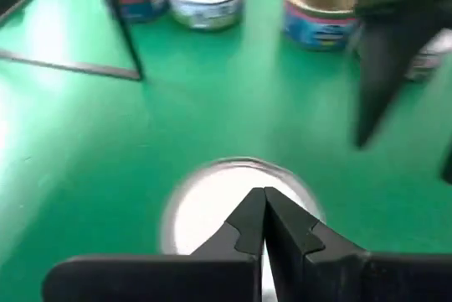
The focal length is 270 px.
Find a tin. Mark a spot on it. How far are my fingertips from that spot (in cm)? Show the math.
Where the fingertips would meet: at (266, 200), depth ≈ 11.0 cm
Tin: at (210, 15), depth ≈ 27.8 cm
Ahead = object depth - fingertip depth = 27.8 - 11.0 = 16.8 cm
Right of the fingertips ≈ -4.2 cm
Down from the fingertips ≈ -16.1 cm
Total distance = sqrt(ahead^2 + right^2 + down^2) = sqrt(16.8^2 + (-4.2)^2 + (-16.1)^2) = 23.6 cm
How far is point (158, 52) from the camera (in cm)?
27.4
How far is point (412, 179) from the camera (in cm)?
19.9
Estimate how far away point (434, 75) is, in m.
0.262
